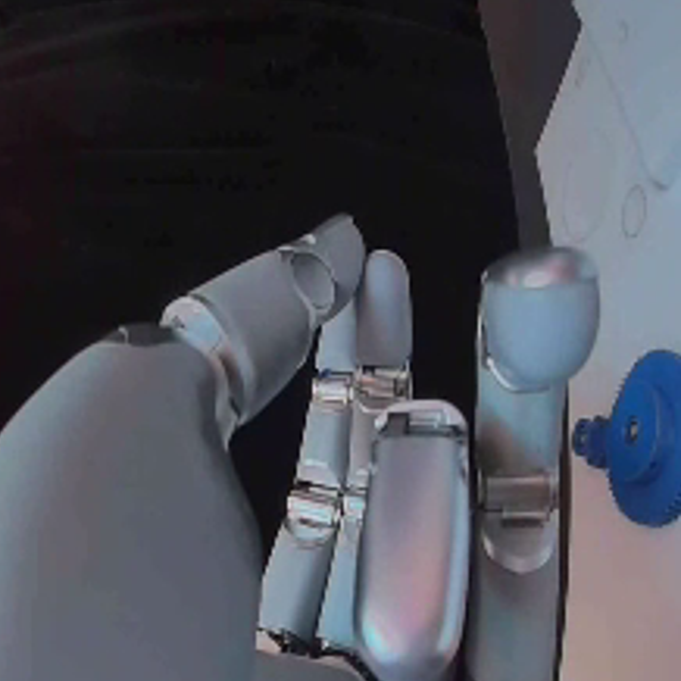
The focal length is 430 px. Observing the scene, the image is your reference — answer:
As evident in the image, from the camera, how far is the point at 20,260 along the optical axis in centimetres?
69.6

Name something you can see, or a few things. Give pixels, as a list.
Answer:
- gear (663,438)

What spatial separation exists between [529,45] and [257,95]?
65.1 centimetres

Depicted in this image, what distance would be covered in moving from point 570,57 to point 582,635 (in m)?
0.30

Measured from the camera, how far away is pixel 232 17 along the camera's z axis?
0.99 m

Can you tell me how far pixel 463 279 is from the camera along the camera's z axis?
0.71m

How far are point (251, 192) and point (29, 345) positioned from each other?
47.2 centimetres

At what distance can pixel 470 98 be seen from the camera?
0.88m

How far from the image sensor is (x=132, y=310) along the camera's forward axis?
658mm

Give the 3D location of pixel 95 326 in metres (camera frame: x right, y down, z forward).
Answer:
(-0.415, -0.028, 0.643)

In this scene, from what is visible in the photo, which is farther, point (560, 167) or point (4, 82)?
point (4, 82)

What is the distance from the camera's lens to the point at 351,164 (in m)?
0.79

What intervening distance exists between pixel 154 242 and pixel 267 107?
338 millimetres

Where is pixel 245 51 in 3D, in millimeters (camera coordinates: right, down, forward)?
(-199, -560, 925)

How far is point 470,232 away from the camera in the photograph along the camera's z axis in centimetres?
74.3

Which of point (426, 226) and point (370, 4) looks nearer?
point (426, 226)

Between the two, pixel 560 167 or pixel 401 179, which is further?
pixel 401 179

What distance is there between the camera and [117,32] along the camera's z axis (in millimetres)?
990
